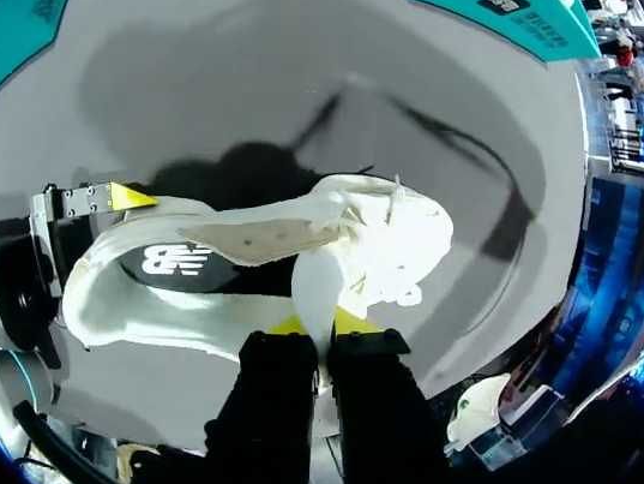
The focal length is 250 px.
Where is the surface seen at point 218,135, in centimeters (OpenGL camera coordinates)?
(-8.2, 8.3, -17.7)

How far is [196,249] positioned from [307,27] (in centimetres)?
20.6

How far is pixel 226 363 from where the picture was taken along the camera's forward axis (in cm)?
24.2

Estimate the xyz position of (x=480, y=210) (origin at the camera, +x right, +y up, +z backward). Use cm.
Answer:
(19.8, 3.4, -27.4)

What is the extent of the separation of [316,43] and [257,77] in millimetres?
61

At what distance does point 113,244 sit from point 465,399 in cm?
198.5

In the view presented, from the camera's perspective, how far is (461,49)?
0.669 ft

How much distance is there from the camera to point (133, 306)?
0.455 feet

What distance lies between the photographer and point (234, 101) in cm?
17.2

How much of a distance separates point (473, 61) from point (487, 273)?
28.9 cm

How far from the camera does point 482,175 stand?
26.0cm

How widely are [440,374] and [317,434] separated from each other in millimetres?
226

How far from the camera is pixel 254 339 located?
0.289 ft

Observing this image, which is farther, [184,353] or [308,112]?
[184,353]

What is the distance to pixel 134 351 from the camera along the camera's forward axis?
0.692ft

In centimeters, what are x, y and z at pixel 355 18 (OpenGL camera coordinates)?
(3.2, 20.8, -17.0)

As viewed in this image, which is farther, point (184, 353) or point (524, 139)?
point (524, 139)

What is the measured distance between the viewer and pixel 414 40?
0.620 feet

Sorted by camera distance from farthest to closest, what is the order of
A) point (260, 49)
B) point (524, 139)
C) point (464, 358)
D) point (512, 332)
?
point (512, 332) → point (464, 358) → point (524, 139) → point (260, 49)

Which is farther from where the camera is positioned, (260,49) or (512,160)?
(512,160)

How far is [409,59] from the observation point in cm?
19.5

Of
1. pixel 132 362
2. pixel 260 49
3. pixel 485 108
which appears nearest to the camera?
pixel 260 49

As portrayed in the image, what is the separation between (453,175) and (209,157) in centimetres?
24.5
